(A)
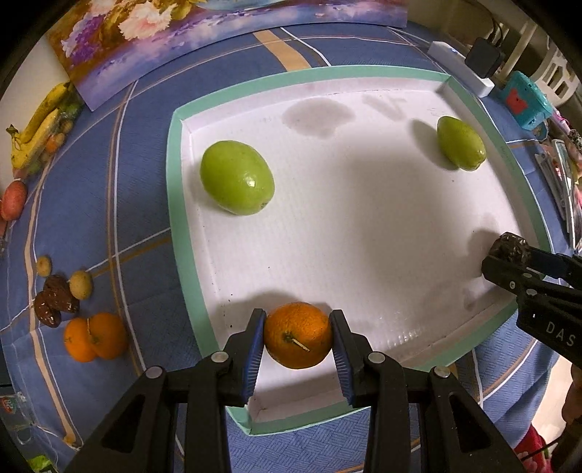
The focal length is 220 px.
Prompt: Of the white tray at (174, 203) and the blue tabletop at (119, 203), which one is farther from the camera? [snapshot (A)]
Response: My answer is the blue tabletop.

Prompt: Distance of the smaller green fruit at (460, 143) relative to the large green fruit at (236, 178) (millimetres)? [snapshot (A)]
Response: My estimate is 167 mm.

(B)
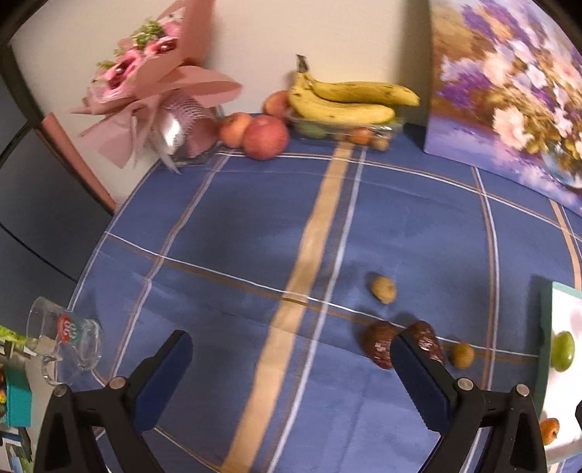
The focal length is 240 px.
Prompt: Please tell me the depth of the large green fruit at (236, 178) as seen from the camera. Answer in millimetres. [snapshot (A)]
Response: The large green fruit at (236, 178) sits about 111 mm away.

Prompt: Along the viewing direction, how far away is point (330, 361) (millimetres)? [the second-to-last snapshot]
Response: Looks like 124 mm.

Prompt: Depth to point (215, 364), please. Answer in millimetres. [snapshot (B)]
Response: The depth is 213 mm.

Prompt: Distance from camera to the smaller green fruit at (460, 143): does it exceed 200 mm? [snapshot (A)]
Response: nope

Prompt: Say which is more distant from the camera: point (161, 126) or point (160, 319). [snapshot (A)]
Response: Point (161, 126) is farther.

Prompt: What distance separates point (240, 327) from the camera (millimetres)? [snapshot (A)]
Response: Maybe 130 mm.

